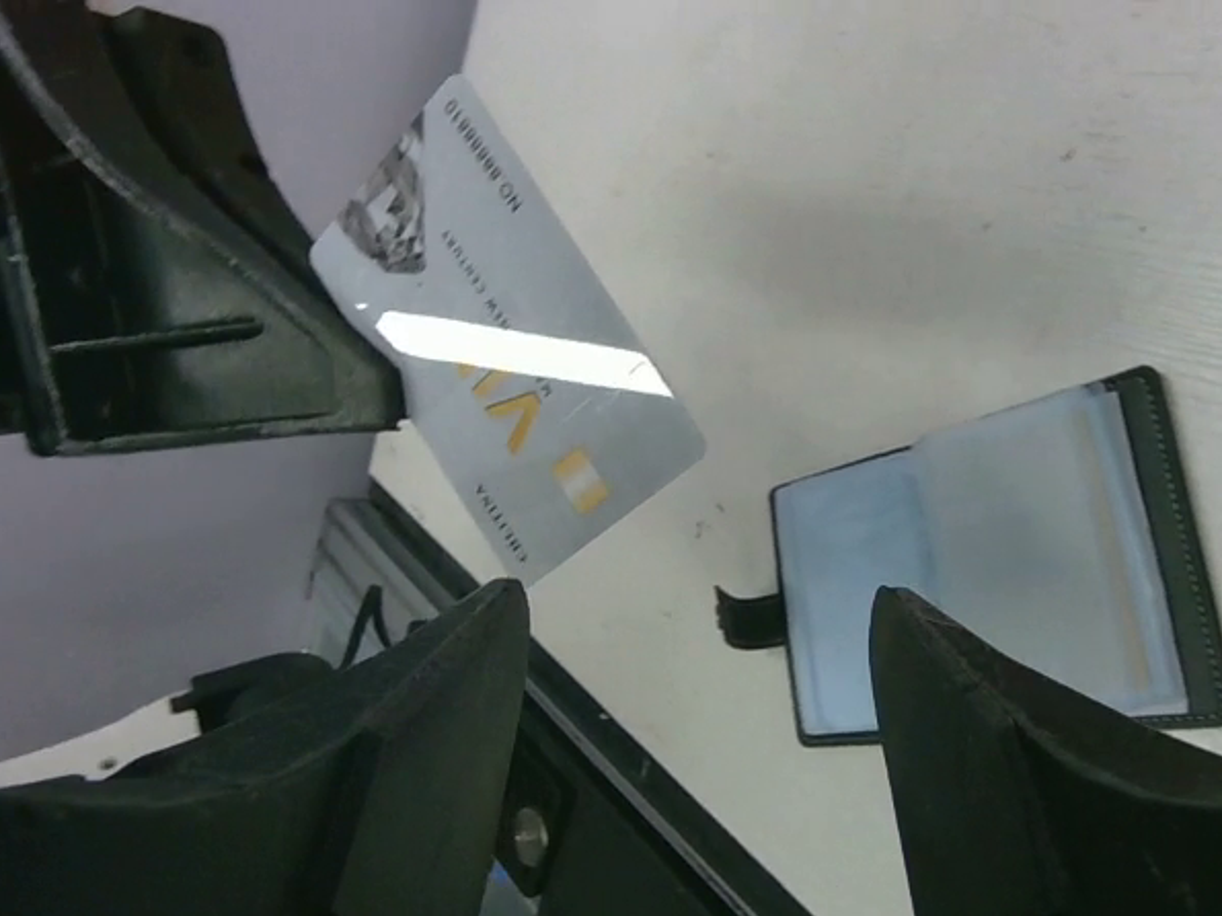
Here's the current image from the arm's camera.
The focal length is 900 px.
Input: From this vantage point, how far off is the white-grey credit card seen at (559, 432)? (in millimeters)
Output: approximately 170 millimeters
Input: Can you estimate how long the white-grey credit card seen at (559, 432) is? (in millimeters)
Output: approximately 84 millimeters
